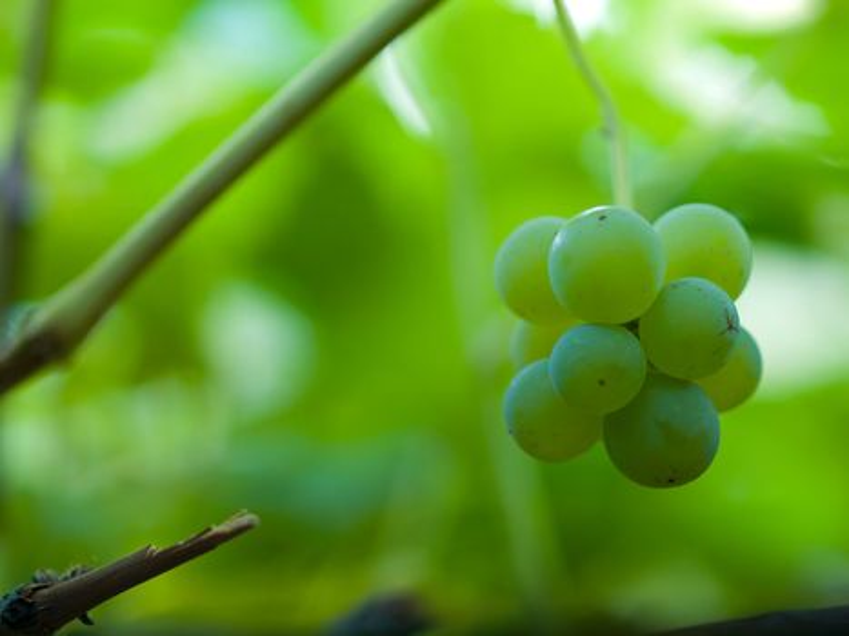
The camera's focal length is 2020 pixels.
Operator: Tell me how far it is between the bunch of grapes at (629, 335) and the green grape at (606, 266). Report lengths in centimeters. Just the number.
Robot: 1.4
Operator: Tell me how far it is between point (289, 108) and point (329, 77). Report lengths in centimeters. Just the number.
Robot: 0.8
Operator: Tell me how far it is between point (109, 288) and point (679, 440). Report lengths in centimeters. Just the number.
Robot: 9.3
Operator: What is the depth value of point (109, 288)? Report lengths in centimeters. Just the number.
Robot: 31.3
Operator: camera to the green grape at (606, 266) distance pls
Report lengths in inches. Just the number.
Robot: 10.9
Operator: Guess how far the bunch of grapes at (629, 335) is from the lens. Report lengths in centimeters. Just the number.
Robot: 28.7
